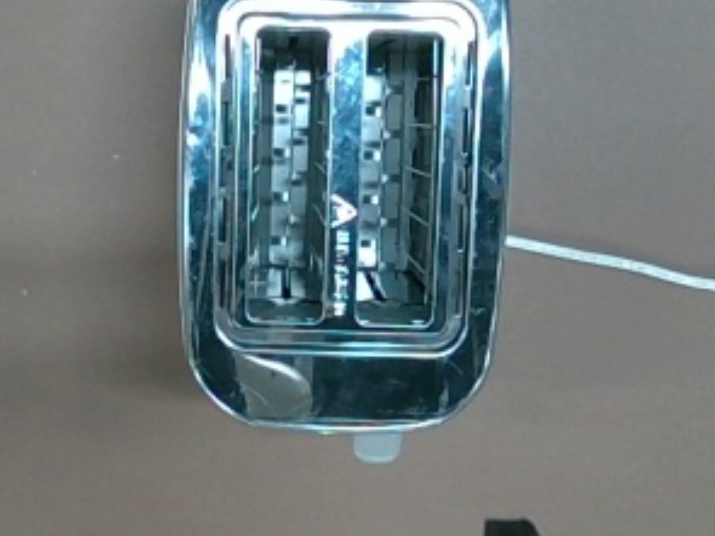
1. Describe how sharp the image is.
The image is somewhat soft and grainy, with little fine detail.
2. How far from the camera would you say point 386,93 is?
Approx. 46.9 cm.
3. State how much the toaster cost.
Can't tell from the photo.
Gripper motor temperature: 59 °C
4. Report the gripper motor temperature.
The gripper motor temperature is 59 °C.
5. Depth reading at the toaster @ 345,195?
Approx. 44.2 cm.
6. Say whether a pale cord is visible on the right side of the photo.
Yes, a pale cord runs off toward the right edge.
